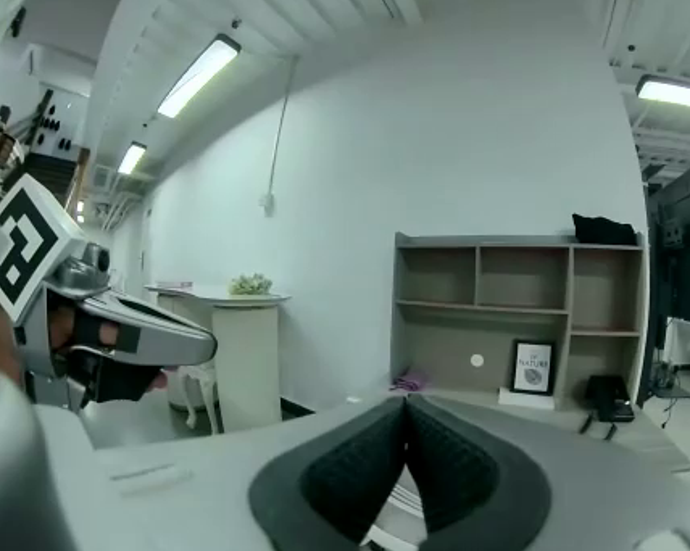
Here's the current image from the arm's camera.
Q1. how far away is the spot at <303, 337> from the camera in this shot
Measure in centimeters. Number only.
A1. 138

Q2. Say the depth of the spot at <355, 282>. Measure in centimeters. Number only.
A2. 117

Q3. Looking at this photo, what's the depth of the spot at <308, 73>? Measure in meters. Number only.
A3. 1.52

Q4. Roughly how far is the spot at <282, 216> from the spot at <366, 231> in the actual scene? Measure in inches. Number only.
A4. 25

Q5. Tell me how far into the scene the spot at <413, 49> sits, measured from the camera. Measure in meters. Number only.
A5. 1.03

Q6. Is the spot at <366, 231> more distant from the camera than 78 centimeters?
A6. yes

